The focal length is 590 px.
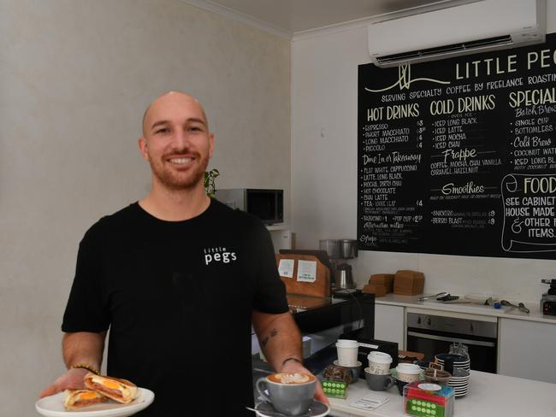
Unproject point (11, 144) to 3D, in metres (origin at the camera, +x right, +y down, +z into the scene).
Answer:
(-1.40, -0.33, 3.07)

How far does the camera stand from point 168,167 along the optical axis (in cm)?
141

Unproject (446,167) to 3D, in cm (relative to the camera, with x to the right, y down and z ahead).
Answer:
(124, -30, 432)

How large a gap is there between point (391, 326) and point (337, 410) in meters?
1.92

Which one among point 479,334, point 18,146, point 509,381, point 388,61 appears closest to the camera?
point 509,381

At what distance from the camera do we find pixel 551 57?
3.88 meters

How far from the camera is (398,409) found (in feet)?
7.14

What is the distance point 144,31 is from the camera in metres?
3.80

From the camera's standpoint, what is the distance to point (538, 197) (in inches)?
155

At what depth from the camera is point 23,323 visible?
312cm

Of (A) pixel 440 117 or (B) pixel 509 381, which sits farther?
(A) pixel 440 117

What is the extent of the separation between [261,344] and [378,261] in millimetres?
3174

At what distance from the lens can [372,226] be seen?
468 cm

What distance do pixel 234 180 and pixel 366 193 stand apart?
3.51 feet

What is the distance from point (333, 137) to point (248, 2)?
4.28ft

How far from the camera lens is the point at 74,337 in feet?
4.65

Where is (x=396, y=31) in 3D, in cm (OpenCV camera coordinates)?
(85, -127, 421)

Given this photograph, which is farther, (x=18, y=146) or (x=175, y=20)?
(x=175, y=20)

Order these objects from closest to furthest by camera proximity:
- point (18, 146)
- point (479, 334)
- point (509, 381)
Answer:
point (509, 381)
point (18, 146)
point (479, 334)

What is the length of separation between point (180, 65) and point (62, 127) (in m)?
1.07

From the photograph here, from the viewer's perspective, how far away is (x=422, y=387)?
2119 millimetres

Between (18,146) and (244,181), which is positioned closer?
(18,146)

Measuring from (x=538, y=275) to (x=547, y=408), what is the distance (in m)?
1.89
